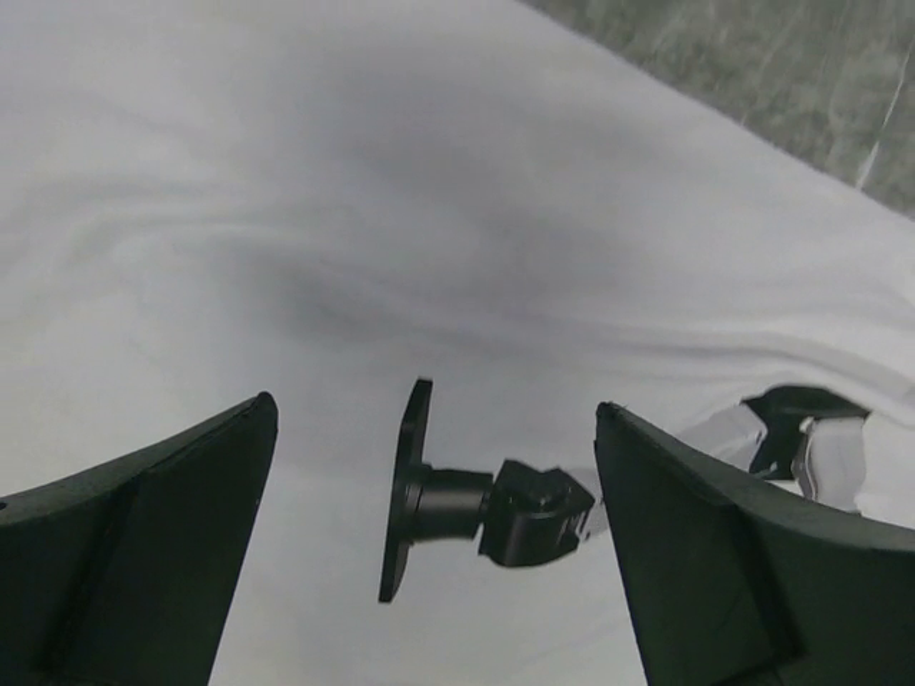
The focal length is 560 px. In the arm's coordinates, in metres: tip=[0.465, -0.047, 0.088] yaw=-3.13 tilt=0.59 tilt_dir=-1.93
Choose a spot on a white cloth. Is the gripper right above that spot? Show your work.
White cloth: pixel (322, 203)
Where the gripper would land: (397, 330)
Gap right in the image ≈ -0.024 m
Gap up in the image ≈ 0.048 m
Image right, in the arm's axes = (cos(yaw), sin(yaw)) = (cos(-3.13), sin(-3.13)) = (-1.000, -0.012)
Image up, in the arm's axes = (-sin(yaw), cos(yaw)) = (0.012, -1.000)
Move = gap right × image right + gap up × image up = -0.024 × (-1.000, -0.012) + 0.048 × (0.012, -1.000) = (0.025, -0.048) m
Goal = tip + move = (0.465, -0.047) + (0.025, -0.048) = (0.490, -0.095) m
Length of the move = √(0.025² + (-0.048)²) = 0.054 m
Lined up (within 0.02 m)? 0.054 ≥ 0.02, so no
